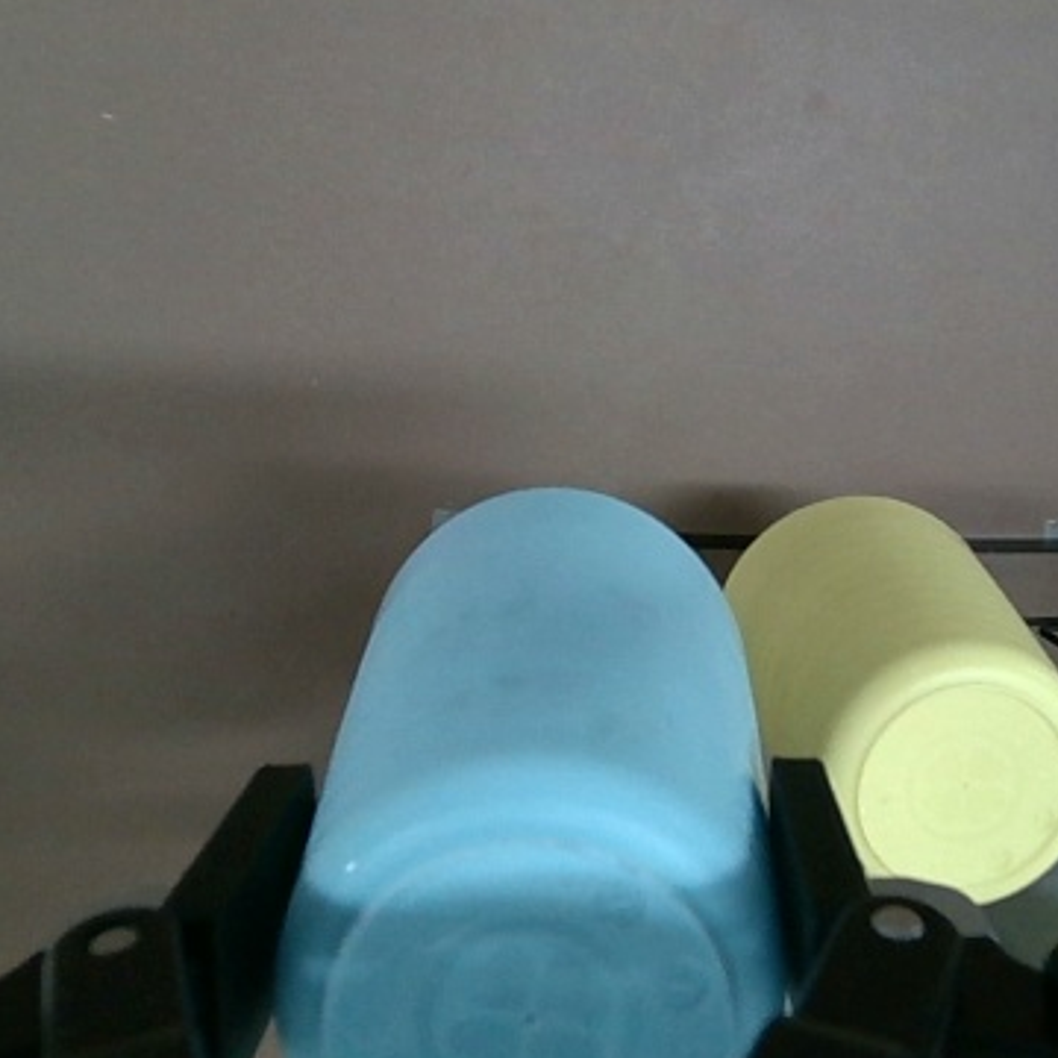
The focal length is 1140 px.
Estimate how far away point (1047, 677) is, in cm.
23.2
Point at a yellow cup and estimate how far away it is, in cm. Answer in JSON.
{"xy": [912, 706], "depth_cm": 22.5}
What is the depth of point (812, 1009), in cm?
9.3
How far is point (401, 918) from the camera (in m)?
0.126
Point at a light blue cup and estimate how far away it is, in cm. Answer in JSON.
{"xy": [533, 753], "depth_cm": 13.6}
